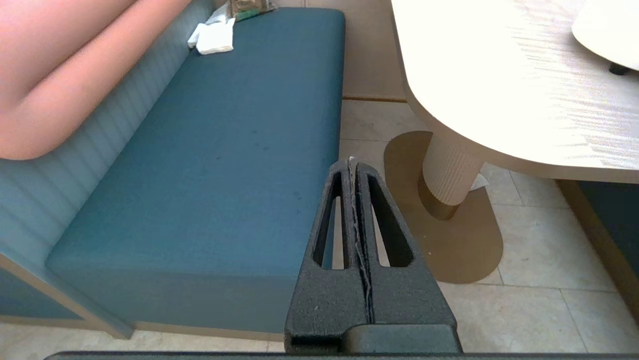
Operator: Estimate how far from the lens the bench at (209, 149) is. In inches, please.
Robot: 30.3 in
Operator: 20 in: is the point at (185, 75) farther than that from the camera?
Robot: Yes
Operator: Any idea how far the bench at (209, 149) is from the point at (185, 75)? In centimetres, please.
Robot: 37.2 cm
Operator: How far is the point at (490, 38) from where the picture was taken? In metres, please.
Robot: 0.529 m
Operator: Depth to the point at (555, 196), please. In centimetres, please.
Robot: 117.6 cm
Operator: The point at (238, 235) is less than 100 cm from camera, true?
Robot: Yes
